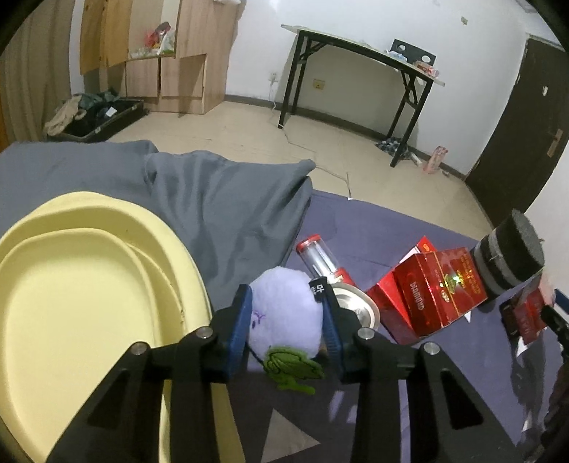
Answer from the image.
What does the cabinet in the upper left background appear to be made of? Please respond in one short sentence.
The cabinet appears to be made of wood.
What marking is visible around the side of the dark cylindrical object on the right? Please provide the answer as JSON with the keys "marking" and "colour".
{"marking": "band", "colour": "grey"}
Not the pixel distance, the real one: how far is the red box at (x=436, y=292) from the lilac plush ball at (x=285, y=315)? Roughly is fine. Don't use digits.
four inches
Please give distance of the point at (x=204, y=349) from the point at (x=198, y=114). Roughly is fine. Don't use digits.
sixty-seven inches
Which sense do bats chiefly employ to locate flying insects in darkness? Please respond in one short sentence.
Most insect-eating bats rely on hearing, using echolocation.
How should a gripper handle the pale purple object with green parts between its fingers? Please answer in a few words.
Grip gently, without squeezing hard.
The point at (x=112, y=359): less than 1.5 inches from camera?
nope
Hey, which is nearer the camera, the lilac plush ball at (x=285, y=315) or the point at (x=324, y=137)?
the lilac plush ball at (x=285, y=315)
